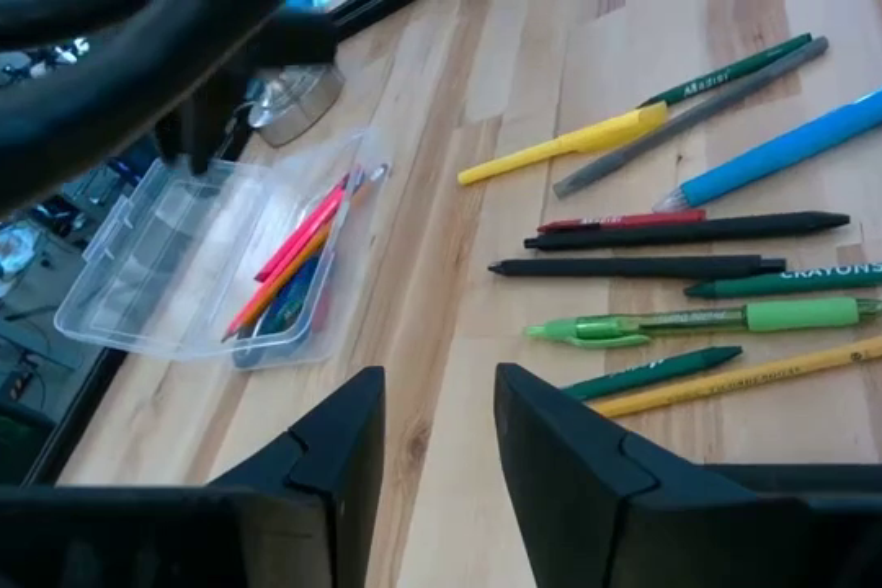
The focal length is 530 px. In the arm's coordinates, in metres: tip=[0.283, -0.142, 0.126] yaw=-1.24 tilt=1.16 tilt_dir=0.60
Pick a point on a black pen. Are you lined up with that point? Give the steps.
Black pen: at (794, 222)
Spot straight below the gripper: (614, 565)
Gap right in the image ≈ 0.112 m
Gap up in the image ≈ 0.117 m
Image right, in the arm's axes = (cos(yaw), sin(yaw)) = (cos(-1.24), sin(-1.24)) = (0.325, -0.946)
Image up, in the arm's axes = (-sin(yaw), cos(yaw)) = (0.946, 0.325)
Move = gap right × image right + gap up × image up = 0.112 × (0.325, -0.946) + 0.117 × (0.946, 0.325) = (0.147, -0.068) m
New position = tip + move = (0.283, -0.142) + (0.147, -0.068) = (0.430, -0.210) m
Length of the move = √(0.147² + (-0.068)²) = 0.162 m
Lined up (within 0.02 m)? 0.162 ≥ 0.02, so no
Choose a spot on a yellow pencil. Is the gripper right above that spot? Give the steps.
Yellow pencil: at (871, 345)
Spot straight below the gripper: (614, 565)
Gap right in the image ≈ 0.108 m
Gap up in the image ≈ 0.055 m
Image right, in the arm's axes = (cos(yaw), sin(yaw)) = (cos(-1.24), sin(-1.24)) = (0.325, -0.946)
Image up, in the arm's axes = (-sin(yaw), cos(yaw)) = (0.946, 0.325)
Move = gap right × image right + gap up × image up = 0.108 × (0.325, -0.946) + 0.055 × (0.946, 0.325) = (0.087, -0.084) m
New position = tip + move = (0.283, -0.142) + (0.087, -0.084) = (0.370, -0.226) m
Length of the move = √(0.087² + (-0.084)²) = 0.121 m
Lined up (within 0.02 m)? 0.121 ≥ 0.02, so no
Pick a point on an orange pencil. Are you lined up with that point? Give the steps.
Orange pencil: at (276, 283)
Spot straight below the gripper: (614, 565)
Gap right in the image ≈ -0.200 m
Gap up in the image ≈ 0.235 m
Image right, in the arm's axes = (cos(yaw), sin(yaw)) = (cos(-1.24), sin(-1.24)) = (0.325, -0.946)
Image up, in the arm's axes = (-sin(yaw), cos(yaw)) = (0.946, 0.325)
Move = gap right × image right + gap up × image up = -0.200 × (0.325, -0.946) + 0.235 × (0.946, 0.325) = (0.157, 0.266) m
New position = tip + move = (0.283, -0.142) + (0.157, 0.266) = (0.440, 0.124) m
Length of the move = √(0.157² + 0.266²) = 0.309 m
Lined up (within 0.02 m)? 0.309 ≥ 0.02, so no
